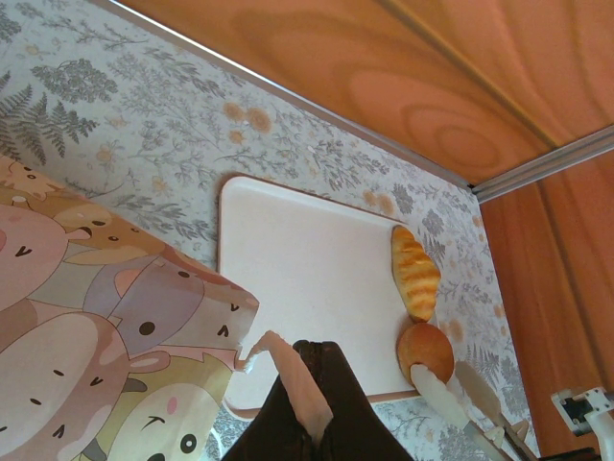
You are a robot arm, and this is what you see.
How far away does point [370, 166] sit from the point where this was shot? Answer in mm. Close to 657mm.
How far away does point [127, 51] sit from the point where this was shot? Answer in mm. Close to 428mm.
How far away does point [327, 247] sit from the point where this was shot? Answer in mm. Close to 519mm.
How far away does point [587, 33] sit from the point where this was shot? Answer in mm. Close to 548mm.
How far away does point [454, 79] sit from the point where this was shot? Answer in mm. Close to 623mm.
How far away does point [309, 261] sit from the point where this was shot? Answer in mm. Close to 490mm.
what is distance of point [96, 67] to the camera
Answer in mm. The depth is 398mm.
